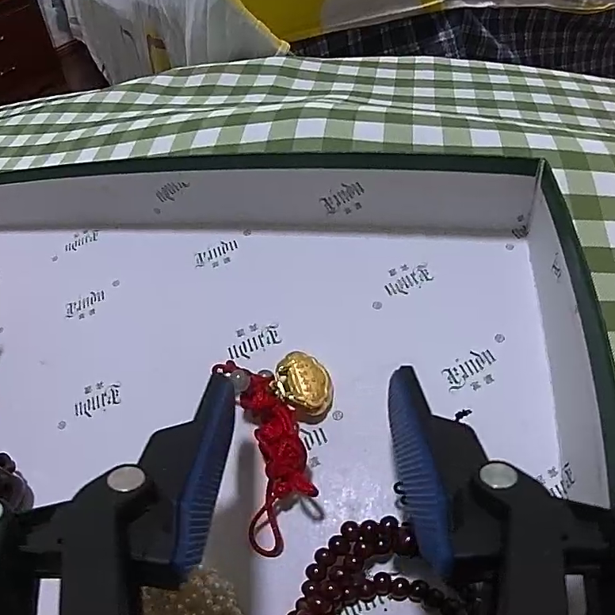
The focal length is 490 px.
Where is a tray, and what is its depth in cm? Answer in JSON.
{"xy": [127, 277], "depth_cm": 19.3}
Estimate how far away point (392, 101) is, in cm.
30.6
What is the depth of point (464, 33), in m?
0.448
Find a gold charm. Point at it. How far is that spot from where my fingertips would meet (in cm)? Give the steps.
Where the fingertips would meet: pixel (312, 400), depth: about 12.9 cm
Gold charm: pixel (304, 381), depth: about 14.1 cm
Forward = object depth - fingertip depth = 14.1 - 12.9 = 1.2 cm
Right of the fingertips: about -0.2 cm
Down from the fingertips: about -0.3 cm
Distance = sqrt(forward^2 + right^2 + down^2) = sqrt(1.2^2 + (-0.2)^2 + (-0.3)^2) = 1.3 cm
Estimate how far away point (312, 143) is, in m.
0.229
